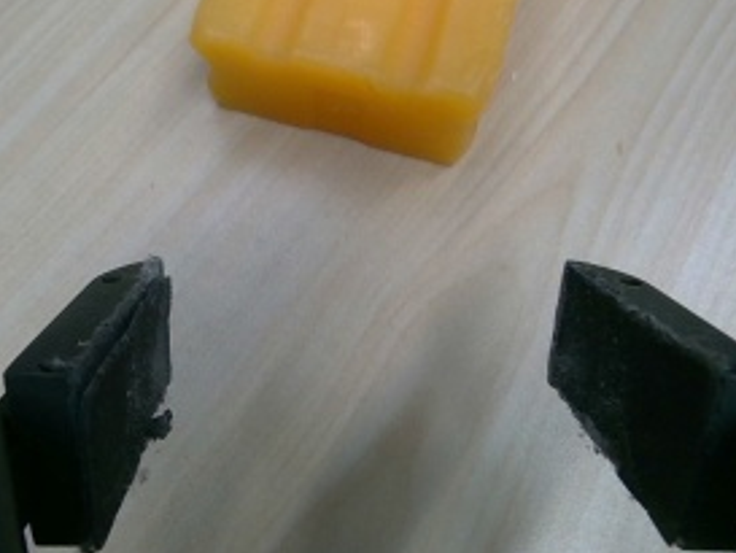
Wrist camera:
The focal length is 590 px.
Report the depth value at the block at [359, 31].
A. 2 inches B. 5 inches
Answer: B. 5 inches
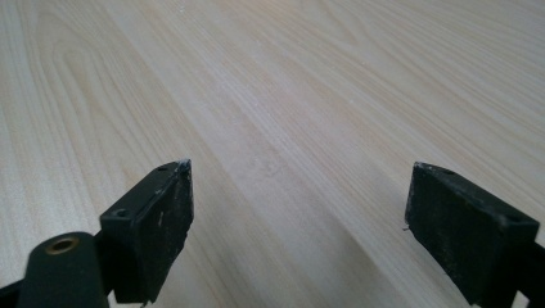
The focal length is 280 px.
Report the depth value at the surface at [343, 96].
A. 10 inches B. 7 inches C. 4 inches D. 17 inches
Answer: B. 7 inches
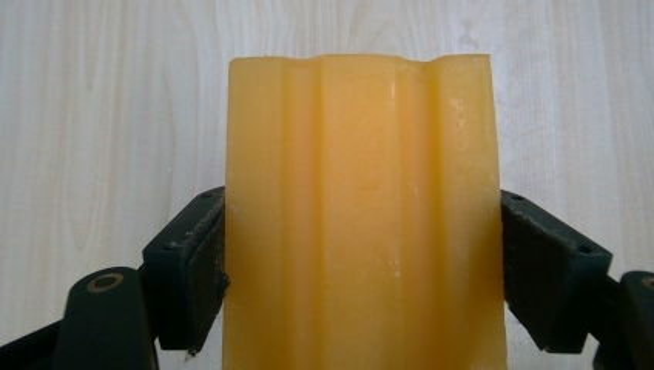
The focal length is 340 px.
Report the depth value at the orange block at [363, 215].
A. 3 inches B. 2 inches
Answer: A. 3 inches
